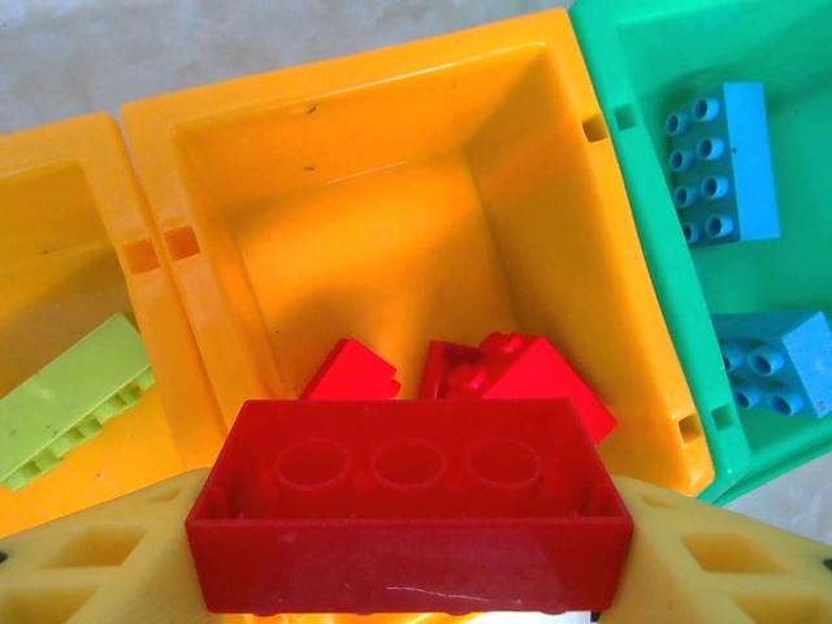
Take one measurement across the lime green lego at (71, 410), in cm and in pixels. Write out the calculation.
Real span: about 2.5 cm
Edge pixels: (41, 370), (91, 437)
Span in the image = sqrt((91 - 41)^2 + (437 - 370)^2) = 84 px
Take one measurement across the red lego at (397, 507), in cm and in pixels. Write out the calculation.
Real span: about 6.3 cm
Edge pixels: (192, 508), (624, 506)
Span in the image = sqrt((624 - 192)^2 + (508 - 506)^2) = 432 px
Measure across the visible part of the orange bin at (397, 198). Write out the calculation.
Real span: about 11.7 cm
Edge pixels: (206, 362), (633, 229)
Span in the image = sqrt((633 - 206)^2 + (362 - 229)^2) = 447 px
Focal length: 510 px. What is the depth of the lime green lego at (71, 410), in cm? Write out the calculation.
Distance from the camera = focal length * real span / span in the image = 510 * 2.5 / 84 = 15.2 cm
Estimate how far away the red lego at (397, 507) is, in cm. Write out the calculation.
Distance from the camera = focal length * real span / span in the image = 510 * 6.3 / 432 = 7.4 cm
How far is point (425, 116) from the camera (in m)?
0.160
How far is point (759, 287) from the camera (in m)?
0.239
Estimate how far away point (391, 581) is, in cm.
7.5
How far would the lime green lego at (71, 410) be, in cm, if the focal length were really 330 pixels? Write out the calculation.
Distance from the camera = focal length * real span / span in the image = 330 * 2.5 / 84 = 9.8 cm
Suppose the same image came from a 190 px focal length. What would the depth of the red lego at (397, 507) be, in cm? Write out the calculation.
Distance from the camera = focal length * real span / span in the image = 190 * 6.3 / 432 = 2.8 cm
